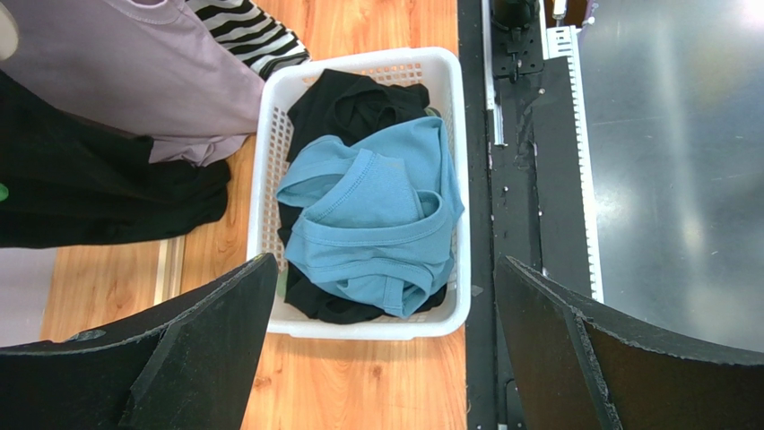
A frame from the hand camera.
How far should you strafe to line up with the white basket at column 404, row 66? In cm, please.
right by 1.9 centimetres
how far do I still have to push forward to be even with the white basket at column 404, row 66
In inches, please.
around 15.3 inches
